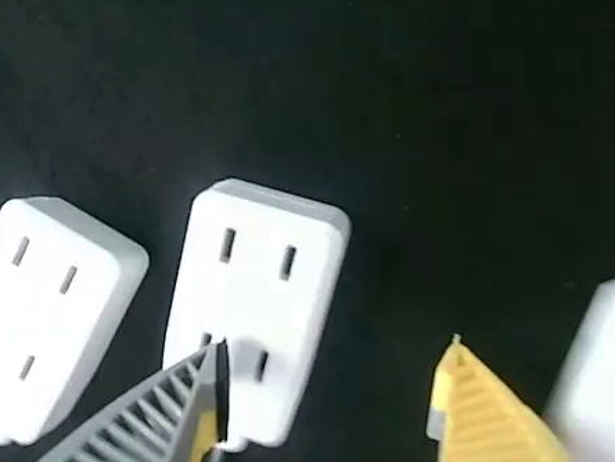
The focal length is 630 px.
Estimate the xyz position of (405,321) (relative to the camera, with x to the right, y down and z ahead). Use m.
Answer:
(0.022, 0.020, 0.143)

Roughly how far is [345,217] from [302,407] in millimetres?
47

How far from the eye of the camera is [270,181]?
0.144 m

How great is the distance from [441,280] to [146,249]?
0.226 ft

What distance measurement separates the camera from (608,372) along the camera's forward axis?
116 millimetres

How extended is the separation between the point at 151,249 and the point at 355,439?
0.066 metres

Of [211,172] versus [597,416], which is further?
[211,172]

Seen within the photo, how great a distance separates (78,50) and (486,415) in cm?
11.7

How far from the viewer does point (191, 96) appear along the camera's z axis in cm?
14.5

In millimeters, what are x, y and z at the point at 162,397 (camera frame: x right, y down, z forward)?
(-25, 29, 106)

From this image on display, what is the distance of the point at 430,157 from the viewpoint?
0.138 metres

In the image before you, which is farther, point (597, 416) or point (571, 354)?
point (571, 354)

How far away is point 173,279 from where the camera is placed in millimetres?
149

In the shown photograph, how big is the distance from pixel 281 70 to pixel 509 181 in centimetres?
5.4

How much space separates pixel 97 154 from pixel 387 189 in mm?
69

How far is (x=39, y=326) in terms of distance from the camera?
0.141m

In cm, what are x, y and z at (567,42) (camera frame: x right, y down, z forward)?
(5.1, -3.7, 13.1)

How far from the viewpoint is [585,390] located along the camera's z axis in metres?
0.118

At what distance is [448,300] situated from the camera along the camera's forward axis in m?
0.141

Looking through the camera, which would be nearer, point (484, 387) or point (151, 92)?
point (484, 387)

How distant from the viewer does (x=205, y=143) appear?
145mm
